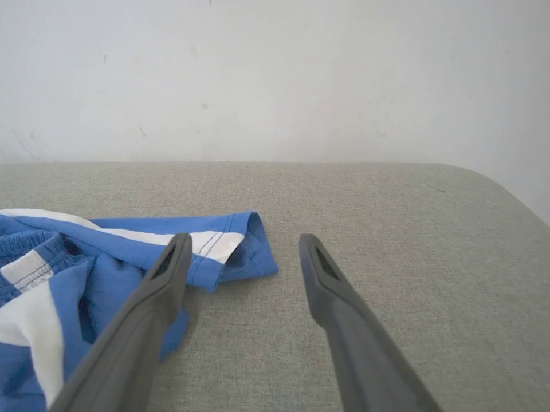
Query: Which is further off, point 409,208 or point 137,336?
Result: point 409,208
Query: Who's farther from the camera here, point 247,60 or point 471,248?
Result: point 247,60
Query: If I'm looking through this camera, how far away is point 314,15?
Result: roughly 403 mm
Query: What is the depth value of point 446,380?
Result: roughly 186 mm
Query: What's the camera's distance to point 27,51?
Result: roughly 412 mm
